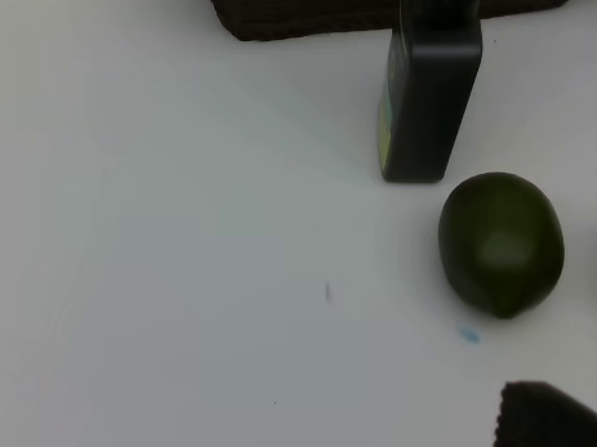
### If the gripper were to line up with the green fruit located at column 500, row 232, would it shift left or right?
right

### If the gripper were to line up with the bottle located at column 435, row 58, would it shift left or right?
right

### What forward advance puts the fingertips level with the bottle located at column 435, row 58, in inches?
10.5 in

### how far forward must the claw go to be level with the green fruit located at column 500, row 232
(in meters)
0.236 m

